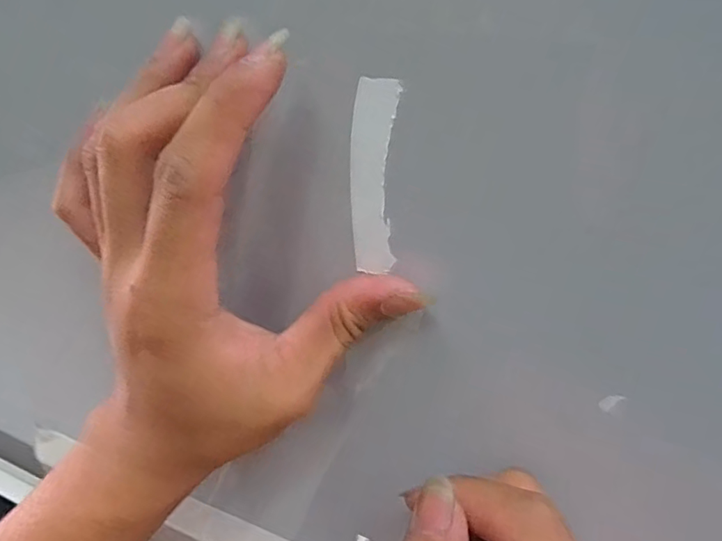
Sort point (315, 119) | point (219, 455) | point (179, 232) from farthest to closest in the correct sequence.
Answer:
1. point (219, 455)
2. point (315, 119)
3. point (179, 232)

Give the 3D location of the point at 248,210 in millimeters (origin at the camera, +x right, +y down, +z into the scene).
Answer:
(-46, -24, 213)

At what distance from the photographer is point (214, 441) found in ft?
0.64

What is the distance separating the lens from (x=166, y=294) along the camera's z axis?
160 mm

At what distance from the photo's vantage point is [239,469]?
311mm

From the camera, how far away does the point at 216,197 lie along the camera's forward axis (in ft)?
0.51

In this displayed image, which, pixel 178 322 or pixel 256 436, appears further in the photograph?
pixel 256 436

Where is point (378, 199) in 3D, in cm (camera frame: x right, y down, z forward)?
(0.6, -2.5, 18.3)

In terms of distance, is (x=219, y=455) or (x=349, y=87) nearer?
(x=349, y=87)

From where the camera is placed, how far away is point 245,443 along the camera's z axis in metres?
0.20

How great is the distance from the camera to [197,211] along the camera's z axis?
0.500 ft

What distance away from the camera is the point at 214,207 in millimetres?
157

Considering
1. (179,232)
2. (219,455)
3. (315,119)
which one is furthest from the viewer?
(219,455)

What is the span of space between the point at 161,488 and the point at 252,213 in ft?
0.38

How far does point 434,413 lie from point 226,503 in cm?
34.9

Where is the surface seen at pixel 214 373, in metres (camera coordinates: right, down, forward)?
(-0.049, 0.034, 0.176)

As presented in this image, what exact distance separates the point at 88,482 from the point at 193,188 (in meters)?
0.14

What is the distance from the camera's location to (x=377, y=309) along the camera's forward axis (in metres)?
0.19

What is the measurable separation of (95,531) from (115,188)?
13.7 cm

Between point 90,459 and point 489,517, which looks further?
point 90,459

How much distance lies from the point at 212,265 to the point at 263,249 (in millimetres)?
53

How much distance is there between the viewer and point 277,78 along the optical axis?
15.3 centimetres

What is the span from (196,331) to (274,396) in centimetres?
3.8
